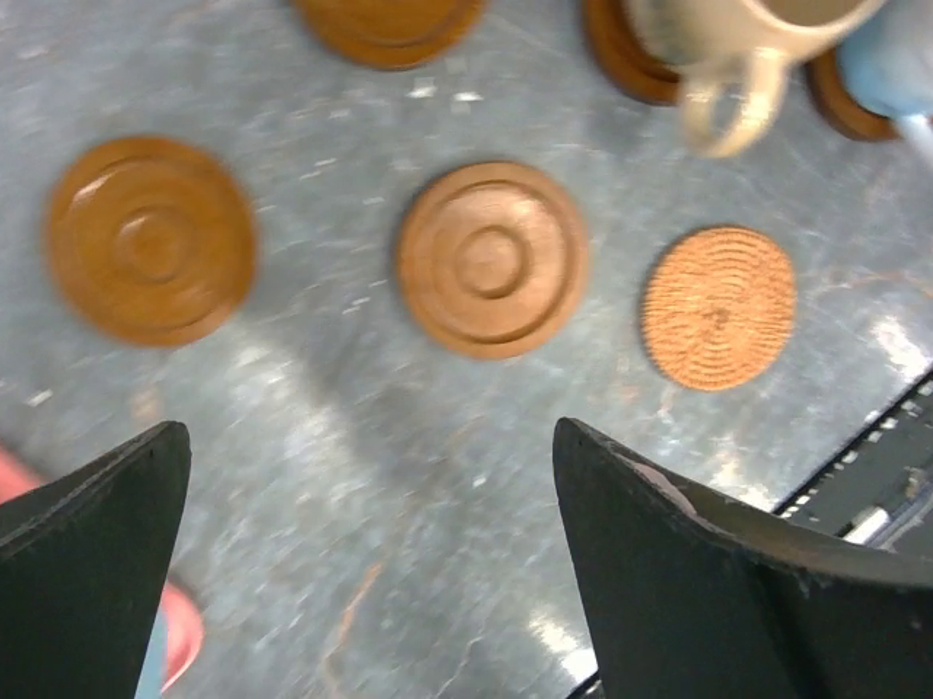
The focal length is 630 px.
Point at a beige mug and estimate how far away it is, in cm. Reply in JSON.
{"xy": [728, 42], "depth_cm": 27.2}
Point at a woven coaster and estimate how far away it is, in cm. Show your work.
Location: (719, 294)
Edge pixels: (718, 227), (718, 389)
Span in pixels = 389 − 227 = 162 px
Real span ≈ 9.8 cm
Distance from the camera = focal length × real span / span in pixels = 630 × 9.8 / 162 = 38.1 cm
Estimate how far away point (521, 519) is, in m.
0.393
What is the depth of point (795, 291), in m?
0.385
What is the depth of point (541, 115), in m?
0.347
